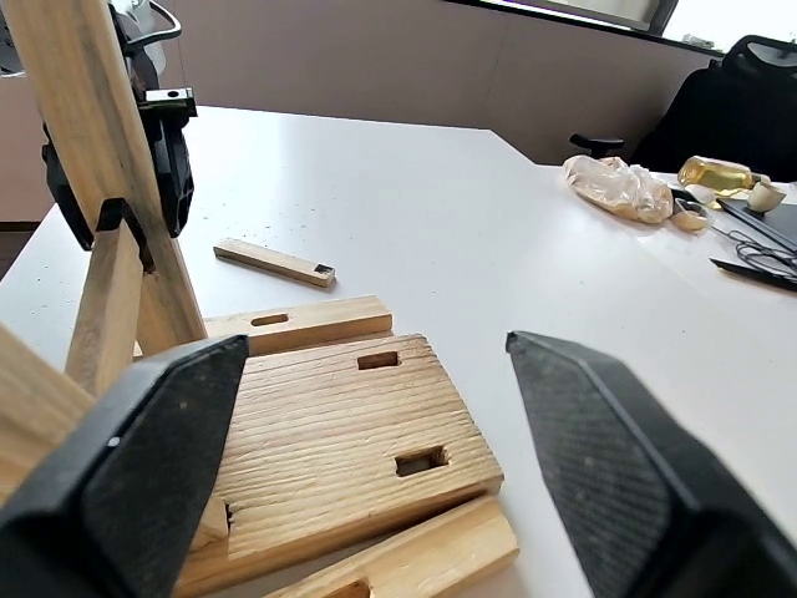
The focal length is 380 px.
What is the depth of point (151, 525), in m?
0.063
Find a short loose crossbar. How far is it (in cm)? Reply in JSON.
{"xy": [273, 263], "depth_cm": 38.8}
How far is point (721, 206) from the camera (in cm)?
71.0
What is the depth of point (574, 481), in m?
0.071
